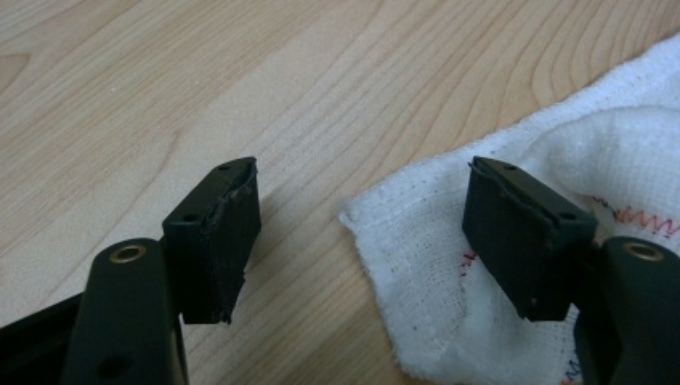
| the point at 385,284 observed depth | 9.9cm |
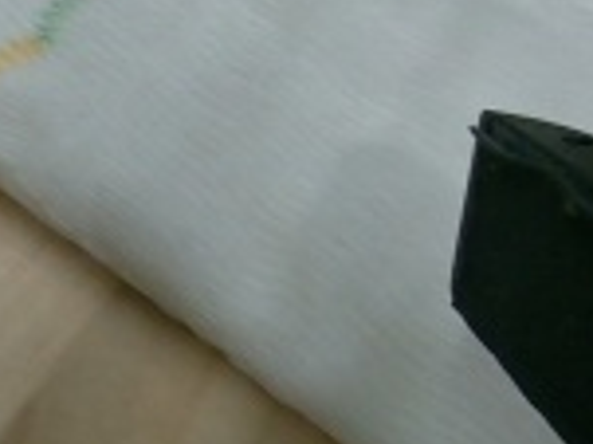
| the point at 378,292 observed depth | 13.0cm |
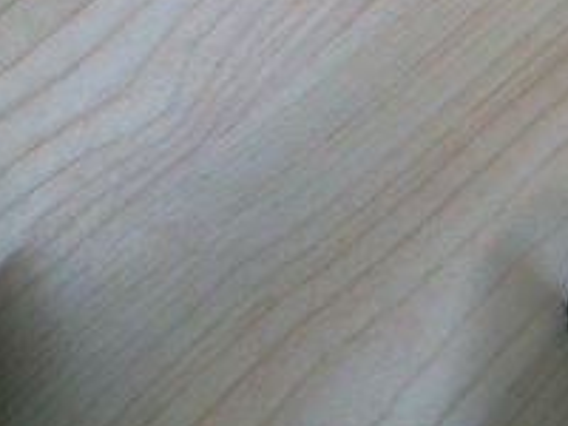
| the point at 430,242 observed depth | 10.1cm |
